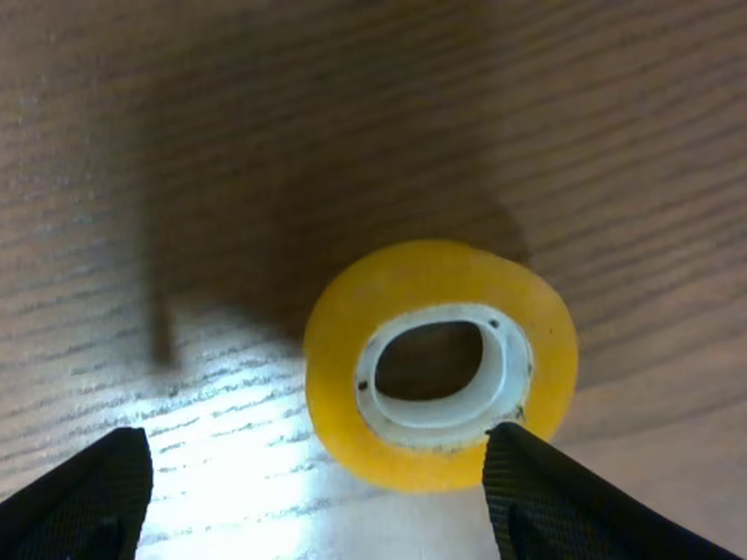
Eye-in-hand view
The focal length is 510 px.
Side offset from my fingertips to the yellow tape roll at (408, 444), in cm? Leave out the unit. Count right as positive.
2.1

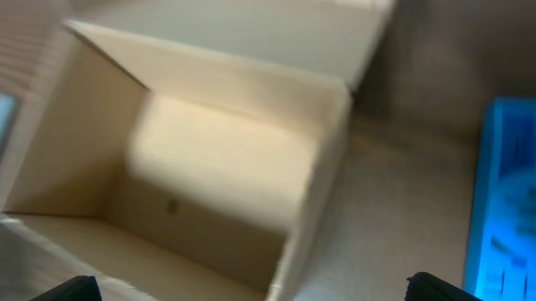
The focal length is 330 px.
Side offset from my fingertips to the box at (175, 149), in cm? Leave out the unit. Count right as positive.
-6.8

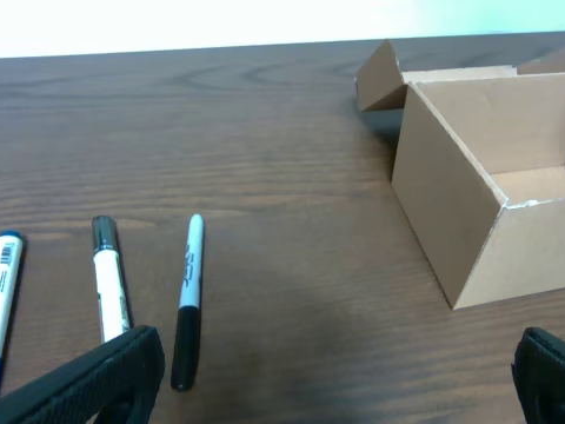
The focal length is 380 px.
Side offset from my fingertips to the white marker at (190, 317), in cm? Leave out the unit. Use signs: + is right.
-9.0

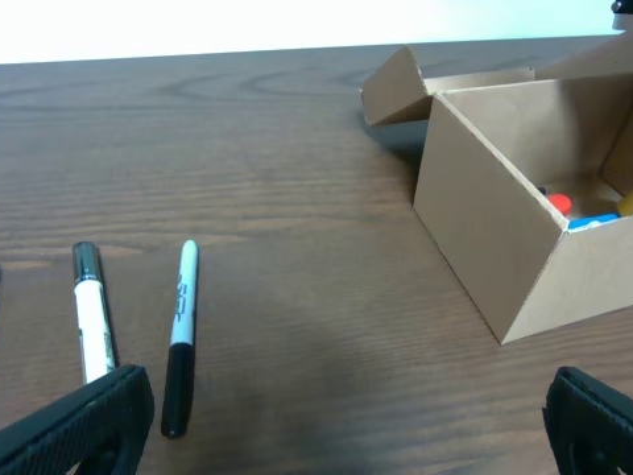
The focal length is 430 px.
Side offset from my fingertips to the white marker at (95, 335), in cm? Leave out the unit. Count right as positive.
-14.0

